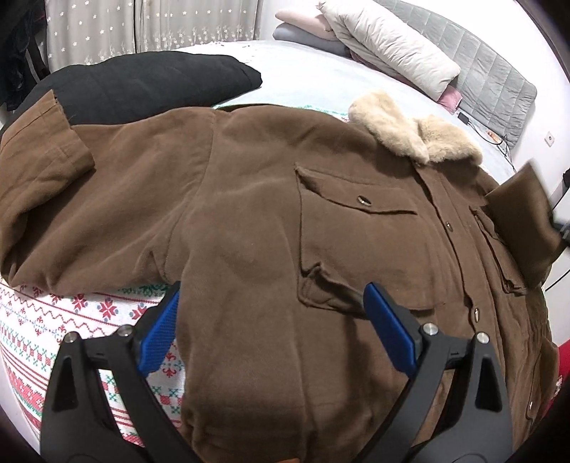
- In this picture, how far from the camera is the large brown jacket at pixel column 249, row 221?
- Approximately 0.153 m.
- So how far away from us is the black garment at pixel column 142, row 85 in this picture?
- Approximately 0.244 m.
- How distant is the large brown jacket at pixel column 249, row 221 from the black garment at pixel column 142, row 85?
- Approximately 0.308 m.
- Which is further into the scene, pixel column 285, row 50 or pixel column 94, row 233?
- Pixel column 285, row 50.
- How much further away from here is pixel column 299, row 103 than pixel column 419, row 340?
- Approximately 0.334 m.
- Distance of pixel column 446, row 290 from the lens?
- Approximately 0.152 m.
